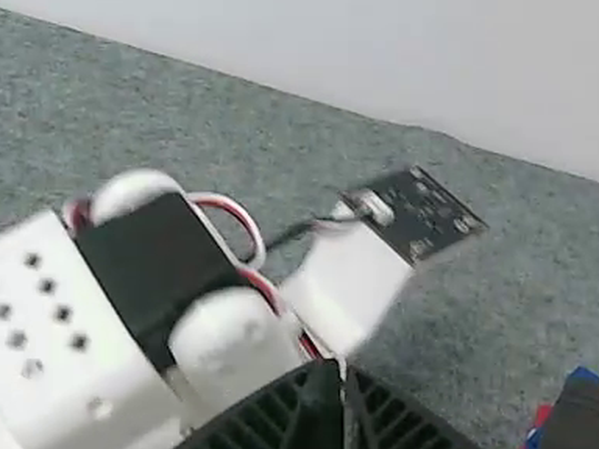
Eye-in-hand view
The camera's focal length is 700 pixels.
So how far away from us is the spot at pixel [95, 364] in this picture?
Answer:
166 mm
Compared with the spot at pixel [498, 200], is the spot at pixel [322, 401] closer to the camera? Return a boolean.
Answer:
True
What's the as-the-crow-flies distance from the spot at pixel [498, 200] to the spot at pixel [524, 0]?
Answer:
142 mm
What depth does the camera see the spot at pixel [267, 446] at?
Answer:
105 mm
